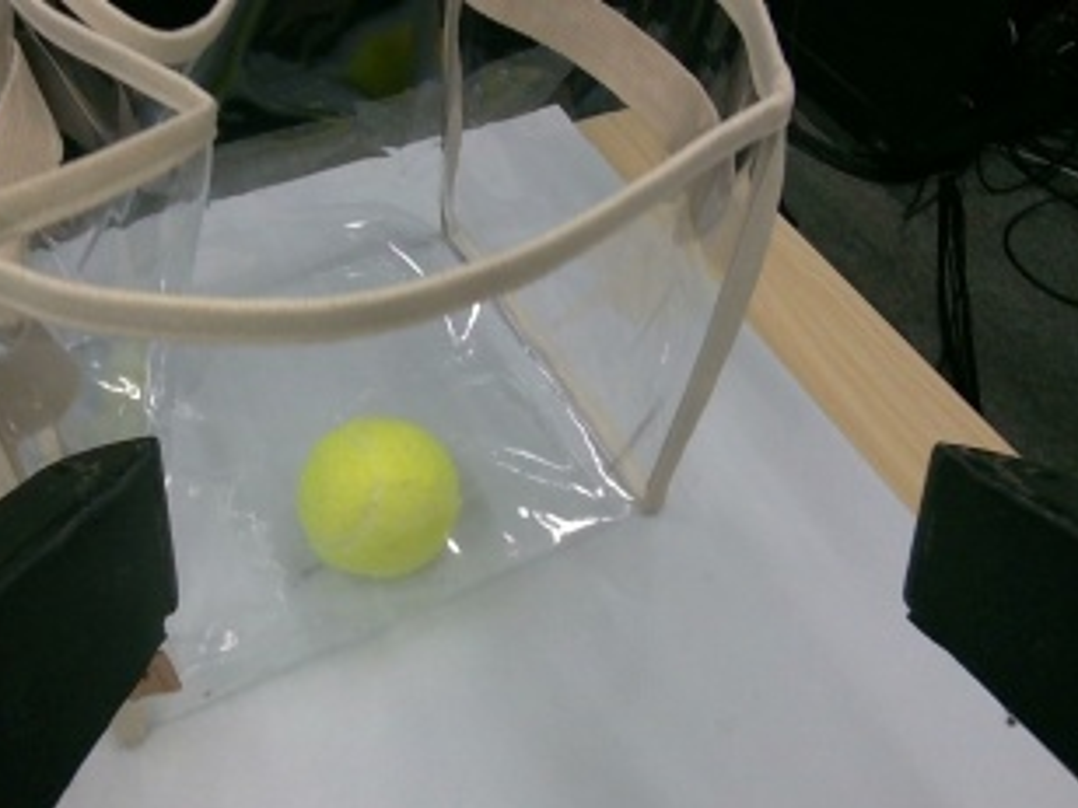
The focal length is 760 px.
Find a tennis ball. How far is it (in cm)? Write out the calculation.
Pixel: (379, 480)
Edges: (299, 498), (460, 498)
Size in pixels = 460 - 299 = 161 px
Real size ≈ 6.5 cm
Distance = focal length × real size / size in pixels = 760 × 6.5 / 161 = 30.7 cm
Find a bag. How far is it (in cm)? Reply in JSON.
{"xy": [407, 250], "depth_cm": 43.8}
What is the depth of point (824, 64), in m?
1.54
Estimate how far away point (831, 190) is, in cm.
148.0
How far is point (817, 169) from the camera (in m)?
1.51
